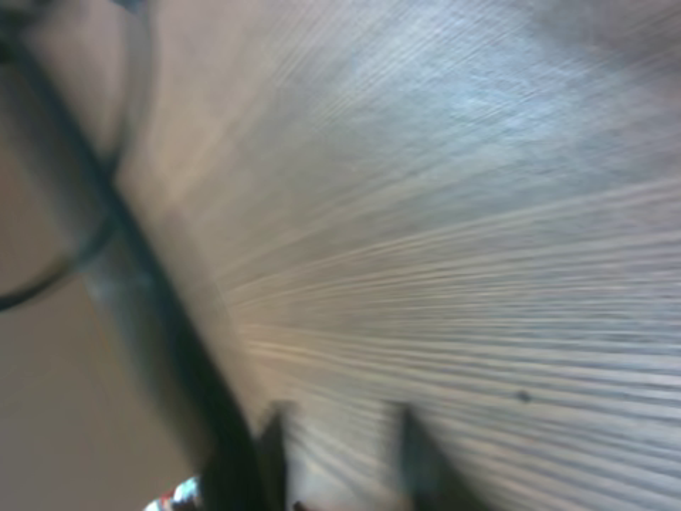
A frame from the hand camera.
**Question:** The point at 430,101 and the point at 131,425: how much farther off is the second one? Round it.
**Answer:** Measured from the camera, the point at 131,425 sits behind the point at 430,101 by 67 cm.

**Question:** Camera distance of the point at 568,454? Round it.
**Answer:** The distance between the camera and the point at 568,454 comes out to 16 cm.

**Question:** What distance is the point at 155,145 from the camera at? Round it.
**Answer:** Seen from the camera, the point at 155,145 lies at a depth of 38 cm.

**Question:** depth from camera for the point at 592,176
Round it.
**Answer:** Seen from the camera, the point at 592,176 lies at a depth of 11 cm.

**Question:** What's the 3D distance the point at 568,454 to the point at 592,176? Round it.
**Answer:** In the real scene, the point at 568,454 and the point at 592,176 are separated by 10 cm, point to point.

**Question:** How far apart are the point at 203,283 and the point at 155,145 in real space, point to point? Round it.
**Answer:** In the real scene, the point at 203,283 and the point at 155,145 are separated by 13 cm, point to point.

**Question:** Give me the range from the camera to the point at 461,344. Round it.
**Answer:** The depth of the point at 461,344 is 18 cm.

